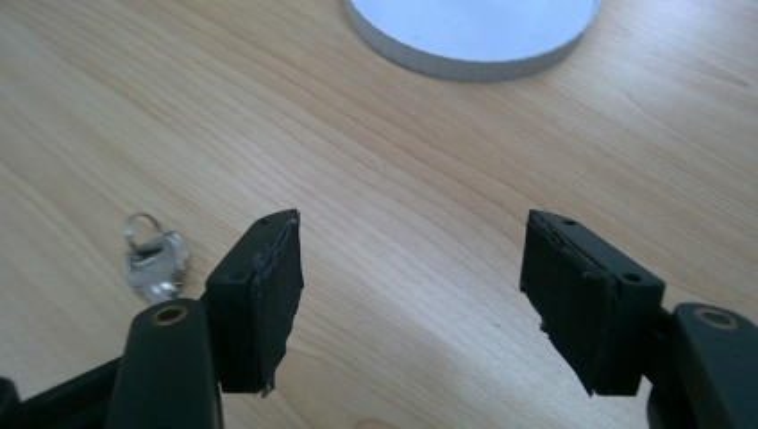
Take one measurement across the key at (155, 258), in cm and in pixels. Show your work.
Real size: about 2.6 cm
Edges: (126, 258), (188, 258)
Size in the image = 188 - 126 = 62 px
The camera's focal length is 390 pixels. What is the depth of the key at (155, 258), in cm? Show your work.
Depth = focal length * real size / size in the image = 390 * 2.6 / 62 = 16.4 cm
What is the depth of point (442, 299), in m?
0.174
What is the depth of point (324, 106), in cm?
22.1
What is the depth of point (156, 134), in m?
0.212
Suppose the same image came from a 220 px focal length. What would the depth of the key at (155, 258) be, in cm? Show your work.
Depth = focal length * real size / size in the image = 220 * 2.6 / 62 = 9.2 cm
